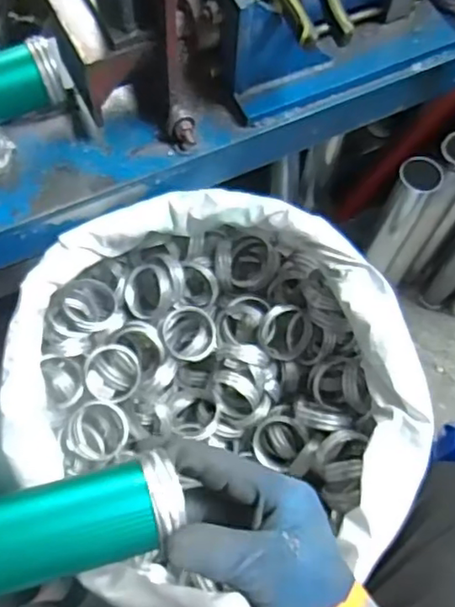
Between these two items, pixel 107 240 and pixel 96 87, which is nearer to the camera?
pixel 96 87

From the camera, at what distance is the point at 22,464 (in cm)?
52.0

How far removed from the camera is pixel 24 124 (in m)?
0.58

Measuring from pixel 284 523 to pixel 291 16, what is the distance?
419 millimetres

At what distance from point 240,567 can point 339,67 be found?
50.6 cm

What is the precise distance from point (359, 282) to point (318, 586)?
0.30 m

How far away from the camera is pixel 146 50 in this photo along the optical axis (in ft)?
1.71

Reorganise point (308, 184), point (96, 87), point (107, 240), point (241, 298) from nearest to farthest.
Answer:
point (96, 87), point (107, 240), point (241, 298), point (308, 184)

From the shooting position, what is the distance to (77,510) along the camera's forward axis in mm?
310

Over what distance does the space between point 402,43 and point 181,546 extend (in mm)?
559

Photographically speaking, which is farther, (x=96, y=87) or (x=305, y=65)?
(x=305, y=65)

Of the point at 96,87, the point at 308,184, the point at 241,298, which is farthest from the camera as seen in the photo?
the point at 308,184

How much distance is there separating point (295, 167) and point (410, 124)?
22.2cm

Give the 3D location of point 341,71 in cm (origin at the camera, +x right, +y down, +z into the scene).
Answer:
(11.3, -22.9, 63.0)

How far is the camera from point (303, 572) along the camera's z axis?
0.32 metres

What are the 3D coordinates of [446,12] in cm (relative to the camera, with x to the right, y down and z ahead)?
(23.1, -30.6, 67.9)

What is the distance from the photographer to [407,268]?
3.297 ft

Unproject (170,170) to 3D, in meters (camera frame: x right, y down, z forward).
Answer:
(-0.055, -0.125, 0.586)

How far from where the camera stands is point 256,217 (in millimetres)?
593

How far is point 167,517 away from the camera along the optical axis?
30.3cm

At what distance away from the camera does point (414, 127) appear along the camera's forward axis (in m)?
1.00

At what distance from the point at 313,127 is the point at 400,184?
19.5 centimetres

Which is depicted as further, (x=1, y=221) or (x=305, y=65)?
(x=305, y=65)
